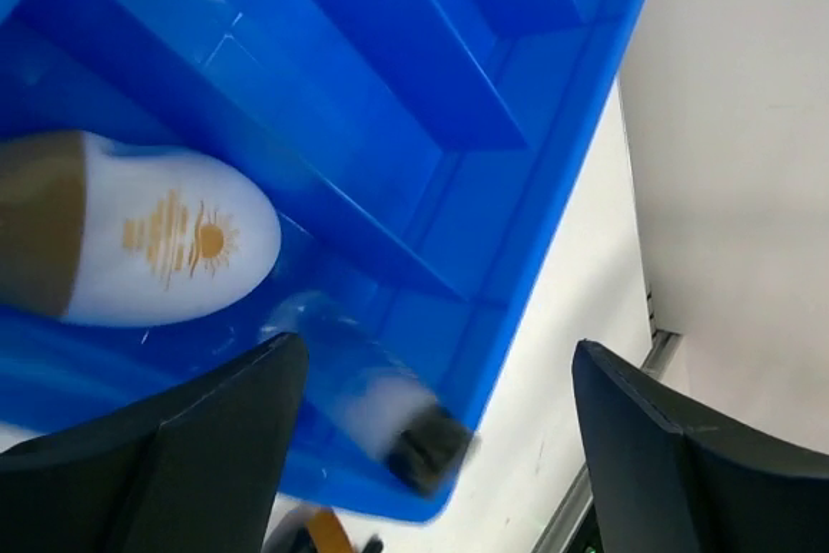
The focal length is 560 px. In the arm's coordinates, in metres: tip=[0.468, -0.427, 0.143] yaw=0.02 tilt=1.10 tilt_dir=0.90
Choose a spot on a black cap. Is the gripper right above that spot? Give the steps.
Black cap: pixel (430, 450)
Going straight down, the gripper lands at: (220, 305)
Error right in the picture ≈ 0.028 m
Error up in the picture ≈ -0.045 m
Picture right, in the arm's axes = (cos(yaw), sin(yaw)) = (cos(0.02), sin(0.02)) = (1.000, 0.020)
Picture up, in the arm's axes = (-sin(yaw), cos(yaw)) = (-0.020, 1.000)
Move = error right × picture right + error up × picture up = 0.028 × (1.000, 0.020) + (-0.045) × (-0.020, 1.000) = (0.029, -0.044) m
Goal = tip + move = (0.468, -0.427) + (0.029, -0.044) = (0.497, -0.471) m
Length of the move = √(0.029² + (-0.044)²) = 0.053 m
Lined up (within 0.02 m)? 0.053 ≥ 0.02, so no
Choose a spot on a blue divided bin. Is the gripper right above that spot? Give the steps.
Blue divided bin: pixel (473, 66)
Going straight down, the gripper lands at: (220, 305)
Error right in the picture ≈ 0.081 m
Error up in the picture ≈ 0.096 m
Picture right, in the arm's axes = (cos(yaw), sin(yaw)) = (cos(0.02), sin(0.02)) = (1.000, 0.020)
Picture up, in the arm's axes = (-sin(yaw), cos(yaw)) = (-0.020, 1.000)
Move = error right × picture right + error up × picture up = 0.081 × (1.000, 0.020) + 0.096 × (-0.020, 1.000) = (0.079, 0.098) m
Goal = tip + move = (0.468, -0.427) + (0.079, 0.098) = (0.547, -0.329) m
Length of the move = √(0.079² + 0.098²) = 0.126 m
Lined up (within 0.02 m)? 0.126 ≥ 0.02, so no
